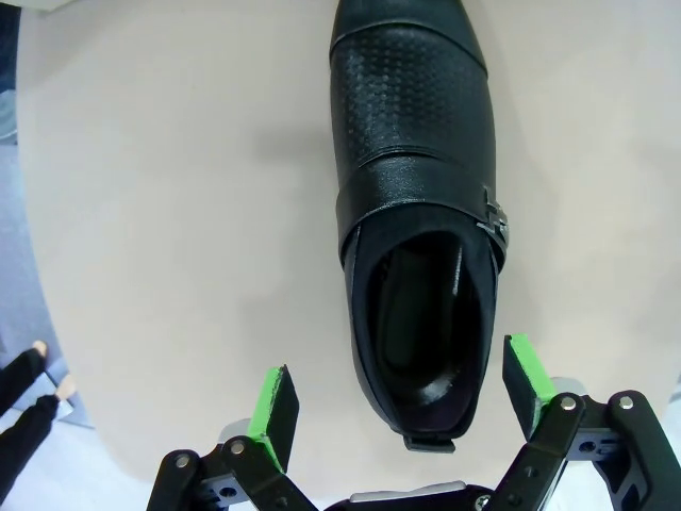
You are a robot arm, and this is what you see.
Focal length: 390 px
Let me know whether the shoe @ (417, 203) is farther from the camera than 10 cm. Yes.
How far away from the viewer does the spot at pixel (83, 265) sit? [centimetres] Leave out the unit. 25.0
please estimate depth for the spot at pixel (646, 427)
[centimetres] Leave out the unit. 6.9
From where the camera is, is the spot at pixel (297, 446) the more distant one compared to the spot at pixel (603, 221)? Yes.
